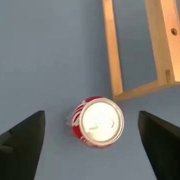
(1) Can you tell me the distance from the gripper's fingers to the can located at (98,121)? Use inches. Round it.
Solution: Around 2 in.
